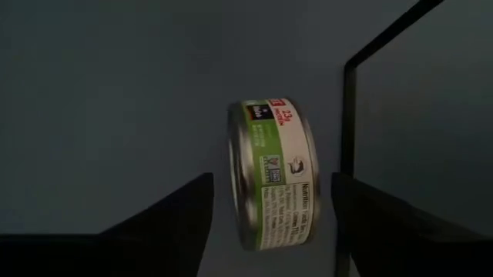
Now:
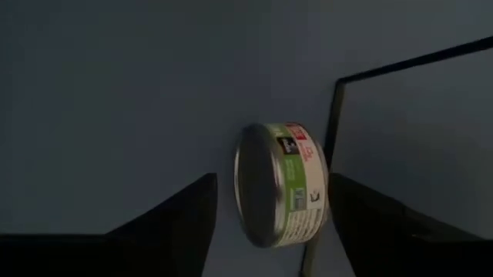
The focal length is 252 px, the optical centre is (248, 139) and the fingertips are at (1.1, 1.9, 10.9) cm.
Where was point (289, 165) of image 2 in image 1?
[257, 130]
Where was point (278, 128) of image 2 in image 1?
[255, 100]
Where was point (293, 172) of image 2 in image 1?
[263, 138]
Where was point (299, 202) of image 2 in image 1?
[273, 174]
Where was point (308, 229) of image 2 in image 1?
[297, 216]
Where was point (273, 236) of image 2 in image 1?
[251, 230]
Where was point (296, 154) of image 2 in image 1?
[269, 118]
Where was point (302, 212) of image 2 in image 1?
[280, 188]
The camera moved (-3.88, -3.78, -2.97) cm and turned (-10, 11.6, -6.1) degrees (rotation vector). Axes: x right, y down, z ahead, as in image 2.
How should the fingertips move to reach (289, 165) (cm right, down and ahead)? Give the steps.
In image 1: (257, 130)
Lens distortion: small
Without the rotation = (257, 130) rotated by (10, -11.6, 6.1) degrees = (209, 83)
Parallax in y = 83 − 165 = -82 px
Pixels from centre = 83 − 139 = -56 px
Depth = (focal length × move down − pixels from centre × move ahead) ÷ parallax = (252 × (-3.78) − (-56) × (-2.97)) ÷ (-82) = (-952.56 − 166.32) ÷ (-82) = -1118.88 ÷ (-82) = 13.6 cm
Right of the camera = (x − centre x) × depth ÷ focal length = (289 − 248) × 13.6 ÷ 252 = 2.2 cm
Down from the camera = (y − centre y) × depth ÷ focal length = (165 − 139) × 13.6 ÷ 252 = 1.4 cm
From the fingertips = (right, down, depth) − fingertips = (2.2, 1.4, 13.6) − (1.1, 1.9, 10.9) = (1.1, -0.5, 2.7) cm
Would closing now pinch that exact spot? no
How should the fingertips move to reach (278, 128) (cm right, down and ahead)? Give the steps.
In image 1: (255, 100)
Lens distortion: small
Without the rotation = (255, 100) rotated by (10, -11.6, 6.1) degrees = (209, 51)
Parallax in y = 51 − 128 = -77 px
Pixels from centre = 51 − 139 = -88 px
Depth = (focal length × move down − pixels from centre × move ahead) ÷ parallax = (252 × (-3.78) − (-88) × (-2.97)) ÷ (-77) = (-952.56 − 261.36) ÷ (-77) = -1213.92 ÷ (-77) = 15.8 cm
Right of the camera = (x − centre x) × depth ÷ focal length = (278 − 248) × 15.8 ÷ 252 = 1.9 cm
Down from the camera = (y − centre y) × depth ÷ focal length = (128 − 139) × 15.8 ÷ 252 = -0.7 cm
From the fingertips = (right, down, depth) − fingertips = (1.9, -0.7, 15.8) − (1.1, 1.9, 10.9) = (0.8, -2.6, 4.9) cm
Would closing now pinch that exact spot? no
